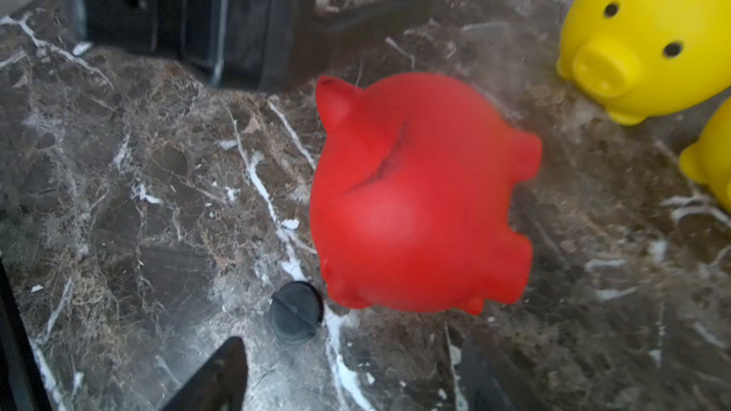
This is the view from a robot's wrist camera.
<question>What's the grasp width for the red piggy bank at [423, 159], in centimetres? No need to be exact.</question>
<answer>Roughly 8 centimetres.</answer>
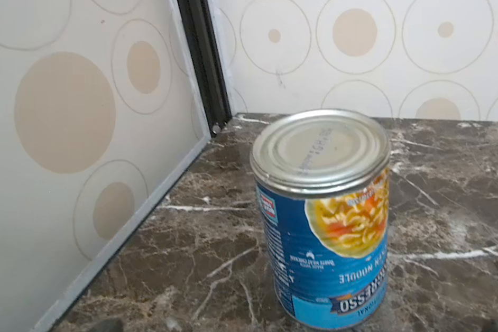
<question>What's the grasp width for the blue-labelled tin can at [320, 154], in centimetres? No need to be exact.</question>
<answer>Roughly 7 centimetres.</answer>
